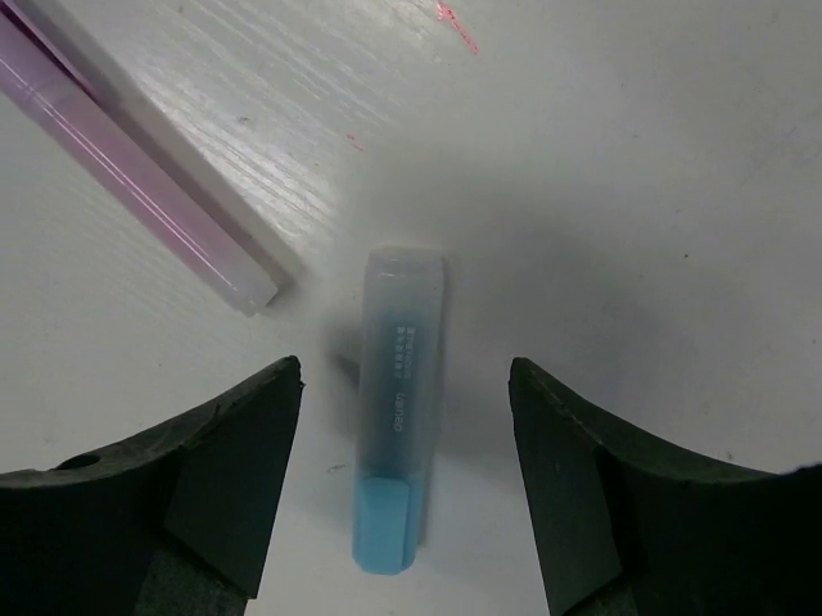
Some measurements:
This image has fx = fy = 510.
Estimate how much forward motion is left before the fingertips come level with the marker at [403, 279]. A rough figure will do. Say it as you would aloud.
Twenty-five millimetres.
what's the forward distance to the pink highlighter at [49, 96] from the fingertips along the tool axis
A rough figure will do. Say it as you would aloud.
Forty-six millimetres.
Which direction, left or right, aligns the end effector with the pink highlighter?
Left.
